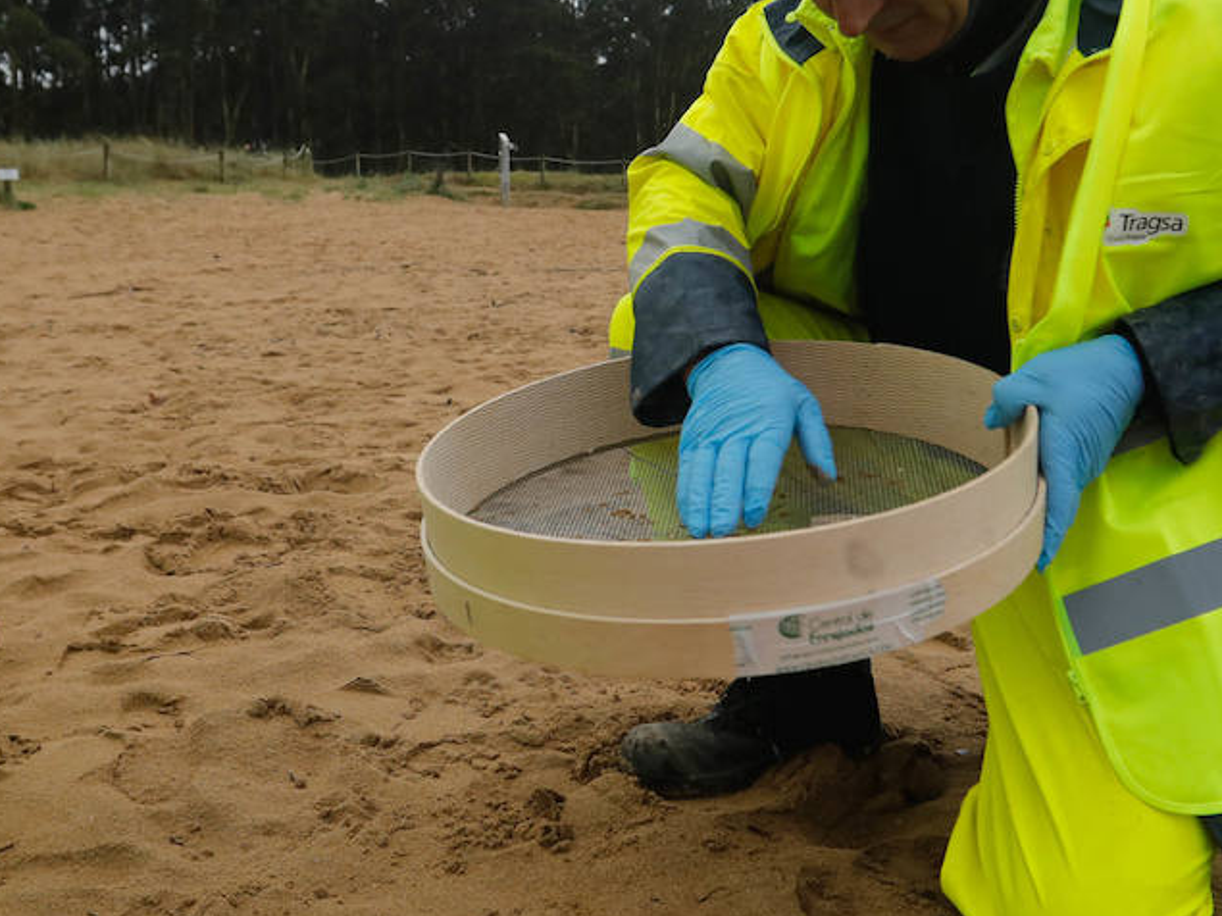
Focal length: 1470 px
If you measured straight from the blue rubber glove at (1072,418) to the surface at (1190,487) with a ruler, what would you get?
16.4 centimetres
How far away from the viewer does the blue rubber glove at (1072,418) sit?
100.5 centimetres
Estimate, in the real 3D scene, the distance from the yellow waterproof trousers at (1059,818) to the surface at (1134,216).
44.2 centimetres
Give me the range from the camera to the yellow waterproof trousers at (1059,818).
108.2 centimetres
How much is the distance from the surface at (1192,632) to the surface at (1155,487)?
10.8 centimetres
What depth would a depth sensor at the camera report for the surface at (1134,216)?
105.5 centimetres
